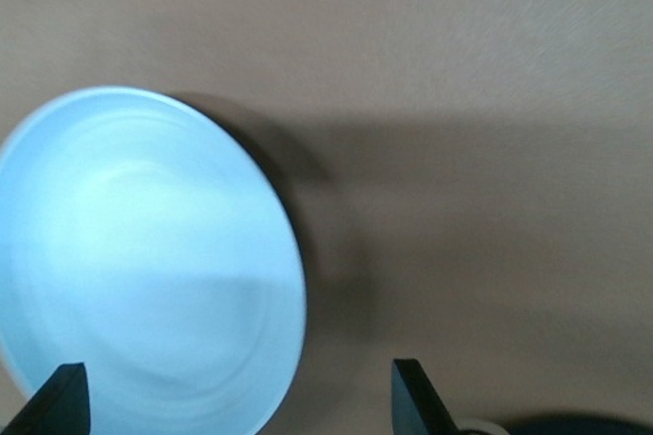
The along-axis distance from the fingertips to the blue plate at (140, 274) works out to 12.7 centimetres.
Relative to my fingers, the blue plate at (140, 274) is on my left.
